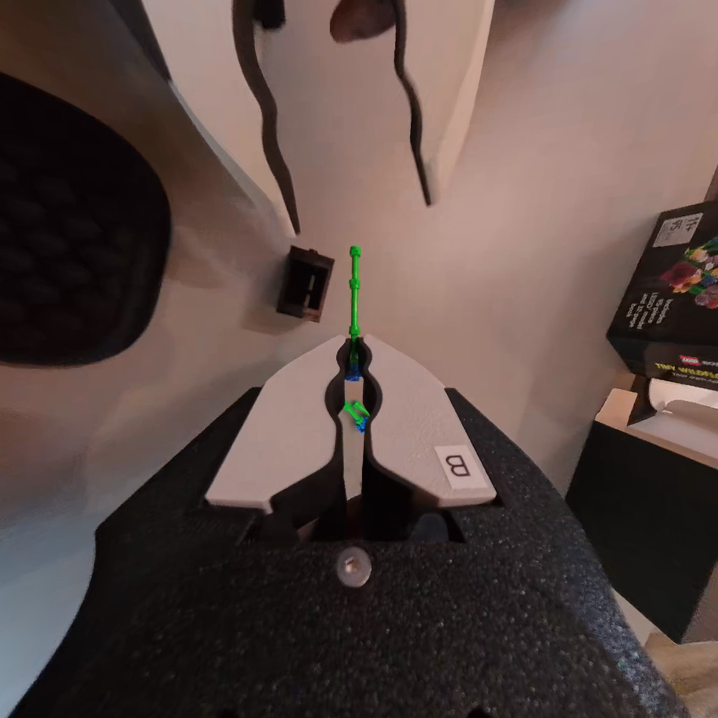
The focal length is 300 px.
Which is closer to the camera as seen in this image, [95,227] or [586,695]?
[586,695]

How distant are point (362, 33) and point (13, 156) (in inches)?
6.14

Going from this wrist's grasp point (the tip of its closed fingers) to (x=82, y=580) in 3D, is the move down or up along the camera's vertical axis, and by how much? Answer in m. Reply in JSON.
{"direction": "down", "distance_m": 0.148}

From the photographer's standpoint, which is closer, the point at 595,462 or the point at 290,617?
the point at 290,617

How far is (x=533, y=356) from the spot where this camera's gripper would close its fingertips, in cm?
18.0

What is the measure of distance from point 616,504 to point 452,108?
310 mm

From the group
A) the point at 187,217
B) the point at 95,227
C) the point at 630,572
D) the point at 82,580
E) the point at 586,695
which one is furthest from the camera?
the point at 630,572

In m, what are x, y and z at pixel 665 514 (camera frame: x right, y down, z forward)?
(0.220, 0.112, 0.217)

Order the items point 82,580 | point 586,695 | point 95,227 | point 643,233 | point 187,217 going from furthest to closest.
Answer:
point 643,233 > point 82,580 > point 187,217 > point 95,227 > point 586,695

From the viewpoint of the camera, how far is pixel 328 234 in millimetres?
189

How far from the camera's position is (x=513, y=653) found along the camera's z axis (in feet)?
0.135

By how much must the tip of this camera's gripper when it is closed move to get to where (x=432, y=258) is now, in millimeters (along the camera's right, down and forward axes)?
(53, -62, 66)

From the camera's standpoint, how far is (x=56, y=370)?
165mm

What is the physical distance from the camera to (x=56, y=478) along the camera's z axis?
0.574 ft

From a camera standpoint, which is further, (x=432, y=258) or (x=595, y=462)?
(x=595, y=462)

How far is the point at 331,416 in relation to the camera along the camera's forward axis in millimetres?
85

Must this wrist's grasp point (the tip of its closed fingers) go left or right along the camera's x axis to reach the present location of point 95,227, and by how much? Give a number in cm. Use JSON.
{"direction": "left", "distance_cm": 12.4}

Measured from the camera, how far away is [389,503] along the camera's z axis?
7.2 centimetres

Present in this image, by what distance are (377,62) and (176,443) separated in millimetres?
260

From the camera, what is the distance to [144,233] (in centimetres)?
15.2

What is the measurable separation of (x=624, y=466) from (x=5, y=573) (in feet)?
1.422

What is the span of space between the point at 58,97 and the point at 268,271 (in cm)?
11.4

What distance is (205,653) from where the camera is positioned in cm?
4.1

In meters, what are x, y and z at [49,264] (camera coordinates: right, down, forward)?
(-0.145, -0.044, 0.141)

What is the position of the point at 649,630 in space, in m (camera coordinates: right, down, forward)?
(0.362, 0.339, 0.376)

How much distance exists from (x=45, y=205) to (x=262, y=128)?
12.0cm

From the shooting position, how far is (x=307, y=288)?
16.7cm
